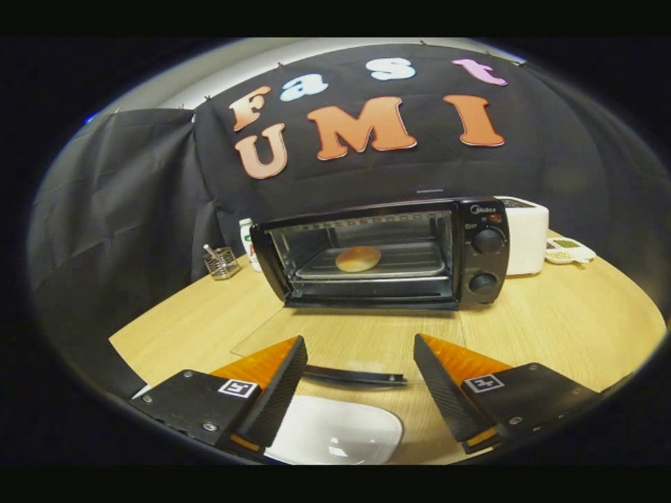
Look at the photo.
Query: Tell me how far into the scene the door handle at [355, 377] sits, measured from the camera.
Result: The door handle at [355, 377] sits about 16.5 centimetres away.
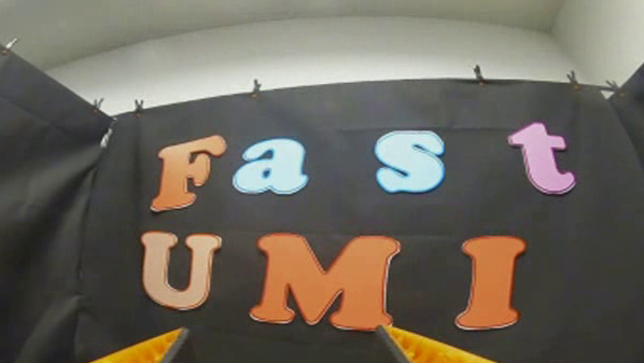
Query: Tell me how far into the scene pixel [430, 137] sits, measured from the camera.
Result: Pixel [430, 137] sits about 94.8 centimetres away.
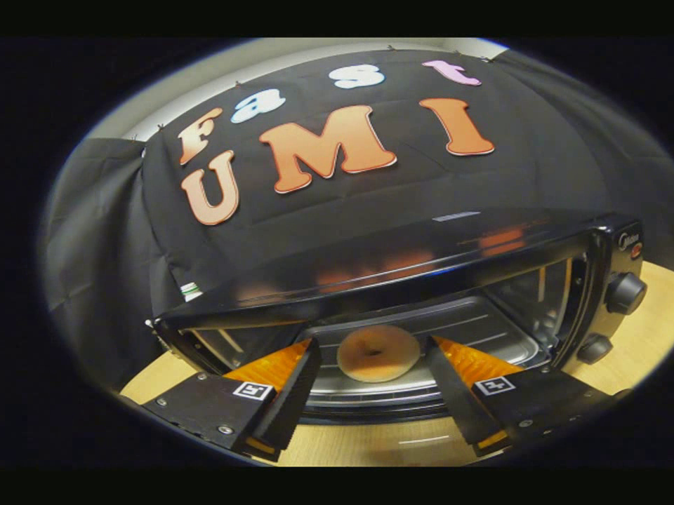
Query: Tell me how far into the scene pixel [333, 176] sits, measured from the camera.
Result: Pixel [333, 176] sits about 58.9 centimetres away.
